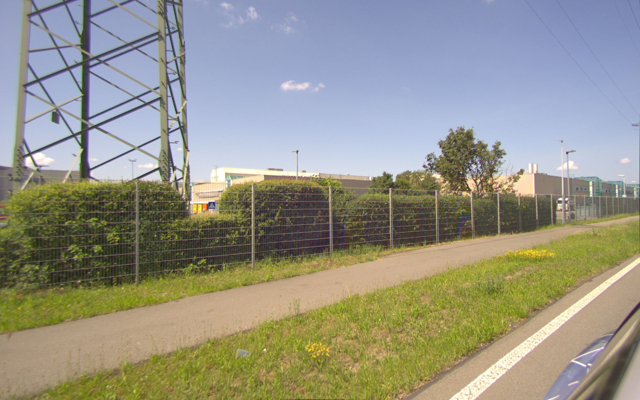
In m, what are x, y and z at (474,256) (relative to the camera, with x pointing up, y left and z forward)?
(-1.57, -4.33, 9.00)

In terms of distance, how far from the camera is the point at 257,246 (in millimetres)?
8785

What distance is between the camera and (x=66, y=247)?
714 centimetres

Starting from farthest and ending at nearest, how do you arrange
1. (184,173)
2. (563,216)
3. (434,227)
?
(563,216) > (434,227) > (184,173)

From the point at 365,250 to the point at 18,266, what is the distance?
27.4 feet

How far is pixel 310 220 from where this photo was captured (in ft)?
33.1

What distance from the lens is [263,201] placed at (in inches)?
345

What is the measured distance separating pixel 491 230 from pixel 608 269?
869cm

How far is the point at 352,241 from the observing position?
10.6 meters

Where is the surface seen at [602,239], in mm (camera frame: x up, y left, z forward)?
(-1486, -10254, 11817)

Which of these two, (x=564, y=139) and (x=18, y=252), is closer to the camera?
(x=18, y=252)

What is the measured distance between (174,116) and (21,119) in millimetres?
3804

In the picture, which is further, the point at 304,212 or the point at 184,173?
the point at 184,173

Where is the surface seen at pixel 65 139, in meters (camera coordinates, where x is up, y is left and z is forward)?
(1.48, 6.78, 8.96)

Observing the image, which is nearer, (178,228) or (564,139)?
(178,228)

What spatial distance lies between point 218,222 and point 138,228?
197 centimetres

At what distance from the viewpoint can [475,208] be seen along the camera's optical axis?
14850mm

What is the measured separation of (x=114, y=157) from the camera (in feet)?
41.3

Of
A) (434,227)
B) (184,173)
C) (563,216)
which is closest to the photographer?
(184,173)

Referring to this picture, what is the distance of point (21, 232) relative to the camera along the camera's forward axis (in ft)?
20.9

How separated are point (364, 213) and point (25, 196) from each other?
828cm

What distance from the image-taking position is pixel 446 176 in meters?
17.3

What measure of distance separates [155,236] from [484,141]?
48.4ft
